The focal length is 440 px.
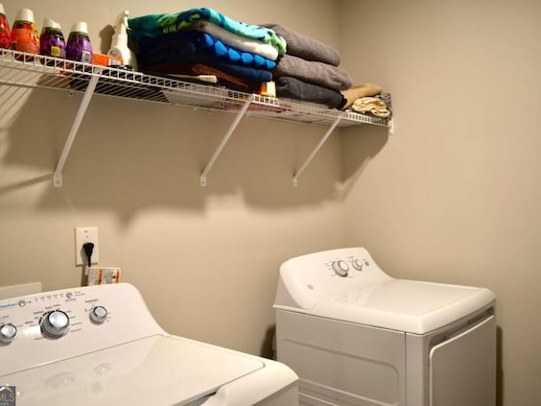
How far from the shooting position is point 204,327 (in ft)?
5.64

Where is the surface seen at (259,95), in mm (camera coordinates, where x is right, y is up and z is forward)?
(-39, 377, 1545)

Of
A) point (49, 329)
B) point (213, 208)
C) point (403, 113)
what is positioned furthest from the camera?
point (403, 113)

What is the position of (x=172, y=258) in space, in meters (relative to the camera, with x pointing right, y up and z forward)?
(-0.36, -0.21, 1.62)

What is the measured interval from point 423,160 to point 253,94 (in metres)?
0.99

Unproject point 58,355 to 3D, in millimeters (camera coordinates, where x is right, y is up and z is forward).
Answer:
(-542, -389, 1116)

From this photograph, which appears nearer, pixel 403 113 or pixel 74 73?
pixel 74 73

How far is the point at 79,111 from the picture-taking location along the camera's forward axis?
48.8 inches

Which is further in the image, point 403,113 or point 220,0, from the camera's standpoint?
point 403,113

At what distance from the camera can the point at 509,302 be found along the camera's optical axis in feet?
6.16

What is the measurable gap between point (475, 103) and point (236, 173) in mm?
1085

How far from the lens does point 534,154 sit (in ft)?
5.89

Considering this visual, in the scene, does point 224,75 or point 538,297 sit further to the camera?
point 538,297

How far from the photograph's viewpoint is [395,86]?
7.21ft

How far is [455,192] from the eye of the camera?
6.57 ft

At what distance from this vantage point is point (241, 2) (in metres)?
1.90

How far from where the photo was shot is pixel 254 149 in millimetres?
1939

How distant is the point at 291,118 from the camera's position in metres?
2.06

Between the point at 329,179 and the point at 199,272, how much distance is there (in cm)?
95

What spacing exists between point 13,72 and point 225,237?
3.09 feet

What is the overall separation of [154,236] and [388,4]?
1.63m

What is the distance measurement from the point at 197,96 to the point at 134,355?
834 millimetres

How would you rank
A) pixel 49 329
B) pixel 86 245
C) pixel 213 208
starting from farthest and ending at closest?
pixel 213 208
pixel 86 245
pixel 49 329
